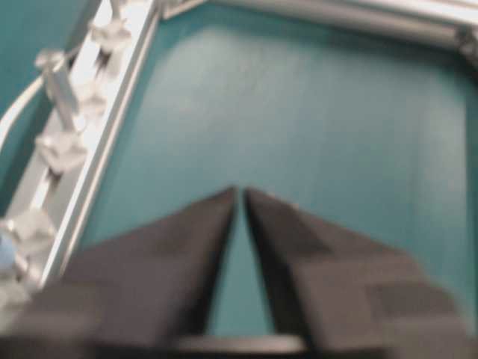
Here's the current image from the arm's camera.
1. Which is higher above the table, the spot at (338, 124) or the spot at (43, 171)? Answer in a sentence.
It's the spot at (43, 171).
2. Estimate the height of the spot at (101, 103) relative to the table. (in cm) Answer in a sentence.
It's 3.4 cm up.
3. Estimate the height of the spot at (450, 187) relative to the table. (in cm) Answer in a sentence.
Its height is 0.0 cm.
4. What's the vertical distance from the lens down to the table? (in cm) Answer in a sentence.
The camera is at 25.1 cm.
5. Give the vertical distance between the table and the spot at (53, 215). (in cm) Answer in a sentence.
Its height is 3.5 cm.
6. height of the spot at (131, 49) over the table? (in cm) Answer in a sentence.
It's 2.4 cm up.
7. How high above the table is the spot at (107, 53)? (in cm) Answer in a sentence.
Its height is 2.4 cm.
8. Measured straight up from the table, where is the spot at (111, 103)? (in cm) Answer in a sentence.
Its height is 3.3 cm.
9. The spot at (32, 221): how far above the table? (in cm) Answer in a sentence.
It's 4.1 cm up.
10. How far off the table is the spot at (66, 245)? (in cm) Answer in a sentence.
Its height is 2.4 cm.
